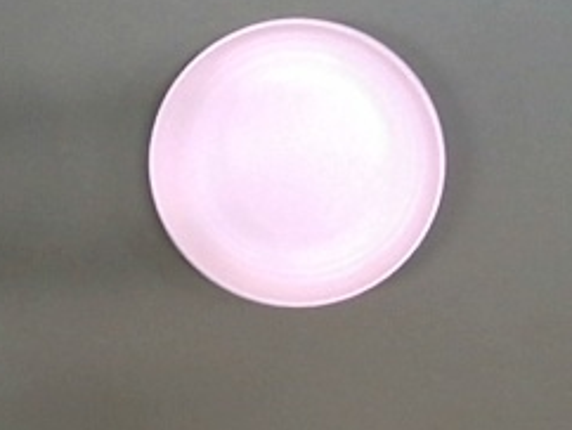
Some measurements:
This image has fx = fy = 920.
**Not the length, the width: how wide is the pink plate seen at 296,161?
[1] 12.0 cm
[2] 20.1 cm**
2

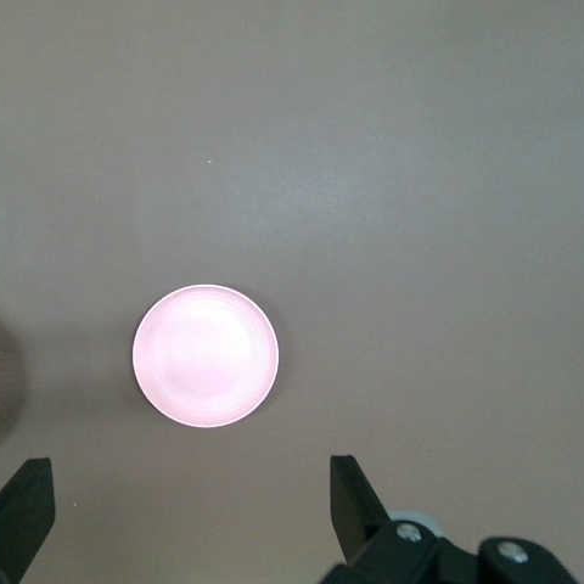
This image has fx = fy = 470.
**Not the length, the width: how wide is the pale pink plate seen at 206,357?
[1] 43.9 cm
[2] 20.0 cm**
2

